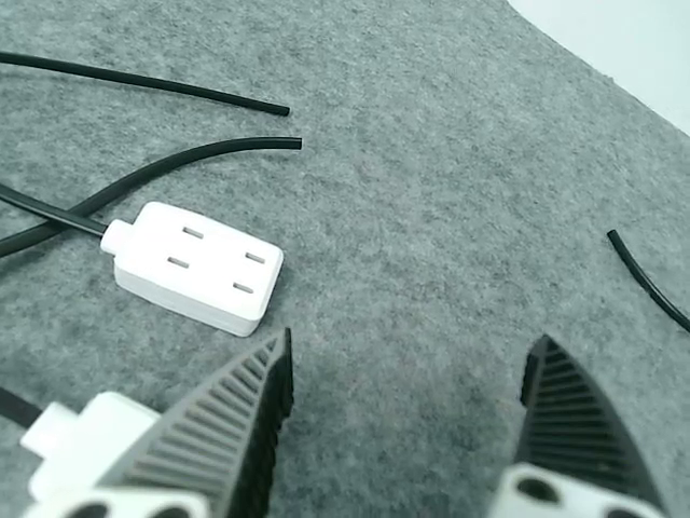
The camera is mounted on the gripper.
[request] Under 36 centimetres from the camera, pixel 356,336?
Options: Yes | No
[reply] Yes
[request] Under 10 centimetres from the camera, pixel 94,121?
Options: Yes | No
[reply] No
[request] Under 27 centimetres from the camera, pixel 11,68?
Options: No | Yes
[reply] Yes
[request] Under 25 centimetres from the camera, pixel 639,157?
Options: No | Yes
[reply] No
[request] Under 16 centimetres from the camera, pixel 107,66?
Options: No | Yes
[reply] No
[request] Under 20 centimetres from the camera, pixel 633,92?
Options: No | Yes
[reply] No
